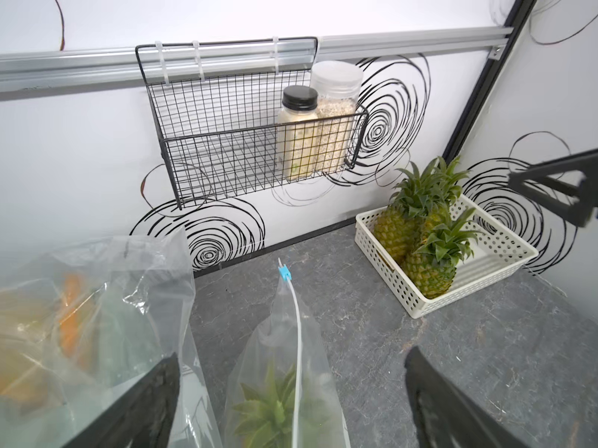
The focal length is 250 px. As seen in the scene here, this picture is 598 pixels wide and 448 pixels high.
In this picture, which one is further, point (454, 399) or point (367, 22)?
point (367, 22)

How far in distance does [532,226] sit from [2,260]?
113.9 cm

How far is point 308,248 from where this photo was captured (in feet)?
2.18

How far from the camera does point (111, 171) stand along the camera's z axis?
398 millimetres

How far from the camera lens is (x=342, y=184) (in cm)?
68.7

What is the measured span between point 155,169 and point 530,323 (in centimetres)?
81.1

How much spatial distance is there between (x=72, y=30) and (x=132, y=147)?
144mm

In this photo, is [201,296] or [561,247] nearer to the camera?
[201,296]

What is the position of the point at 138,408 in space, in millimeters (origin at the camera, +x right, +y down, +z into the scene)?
(-46, 49, 69)

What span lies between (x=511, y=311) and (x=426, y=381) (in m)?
0.67

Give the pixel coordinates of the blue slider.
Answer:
(284, 272)

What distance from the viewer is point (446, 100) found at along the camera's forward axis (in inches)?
26.39

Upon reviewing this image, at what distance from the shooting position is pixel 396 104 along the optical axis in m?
0.60

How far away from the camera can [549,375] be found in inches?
18.99

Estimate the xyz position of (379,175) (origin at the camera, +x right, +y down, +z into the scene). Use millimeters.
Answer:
(234, -132, 738)

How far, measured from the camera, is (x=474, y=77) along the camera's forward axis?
0.66 m

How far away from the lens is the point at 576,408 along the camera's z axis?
17.56 inches

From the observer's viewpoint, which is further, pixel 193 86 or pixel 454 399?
pixel 193 86
